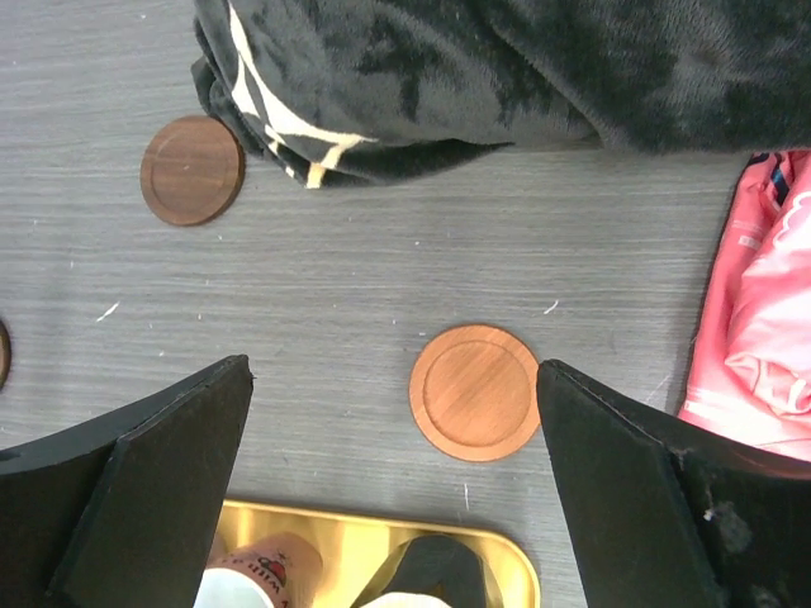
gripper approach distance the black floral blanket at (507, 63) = 0.155m
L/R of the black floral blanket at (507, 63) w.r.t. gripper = right
